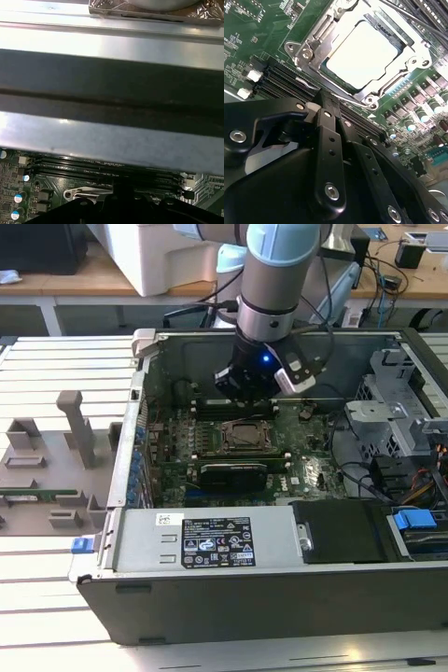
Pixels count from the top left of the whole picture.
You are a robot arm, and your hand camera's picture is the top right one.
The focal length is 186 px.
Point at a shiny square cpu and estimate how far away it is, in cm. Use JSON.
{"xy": [366, 55], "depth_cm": 14.1}
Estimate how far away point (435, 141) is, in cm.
20.2
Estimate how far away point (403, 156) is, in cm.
22.9
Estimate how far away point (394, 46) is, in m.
0.138
